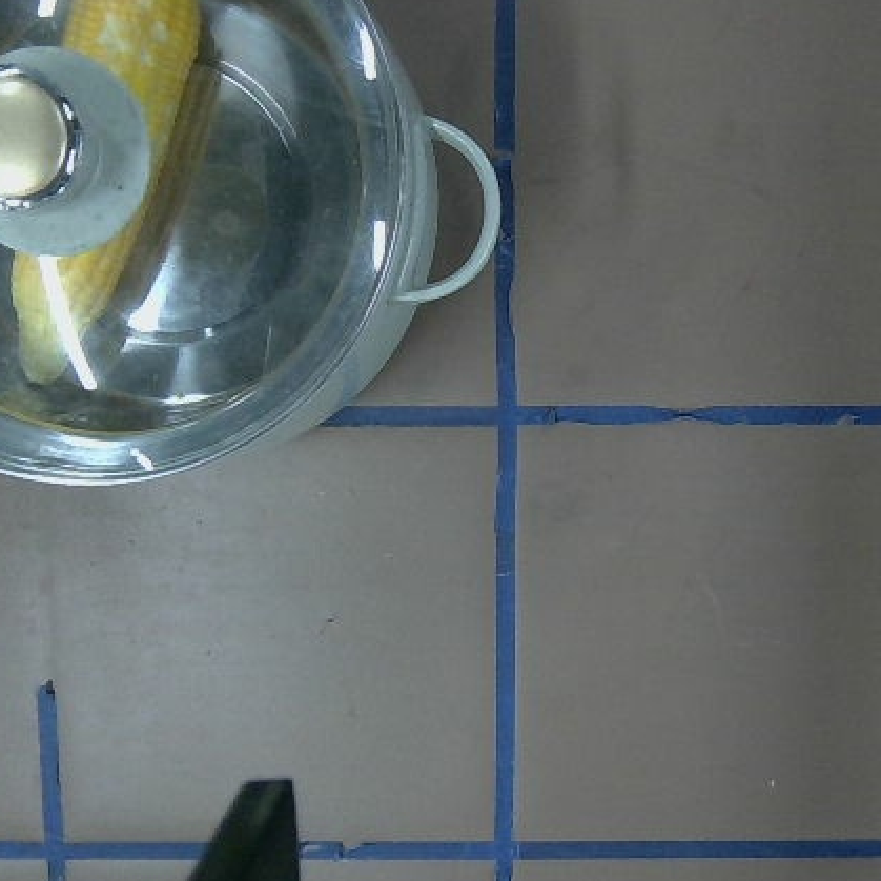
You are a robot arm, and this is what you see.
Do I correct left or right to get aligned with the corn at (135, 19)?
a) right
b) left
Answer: b) left
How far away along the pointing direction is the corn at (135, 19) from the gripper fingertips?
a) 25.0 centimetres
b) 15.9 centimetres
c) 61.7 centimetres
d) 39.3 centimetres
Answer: a) 25.0 centimetres
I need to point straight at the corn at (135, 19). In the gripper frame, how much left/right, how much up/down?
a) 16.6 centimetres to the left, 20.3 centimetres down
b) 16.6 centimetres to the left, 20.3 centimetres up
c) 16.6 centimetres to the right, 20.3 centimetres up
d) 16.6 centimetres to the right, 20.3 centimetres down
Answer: b) 16.6 centimetres to the left, 20.3 centimetres up
